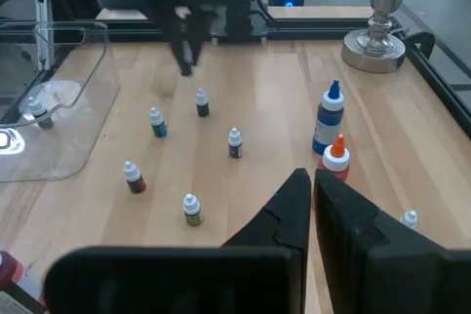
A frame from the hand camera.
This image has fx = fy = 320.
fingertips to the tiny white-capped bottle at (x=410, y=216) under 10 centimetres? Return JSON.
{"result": false}

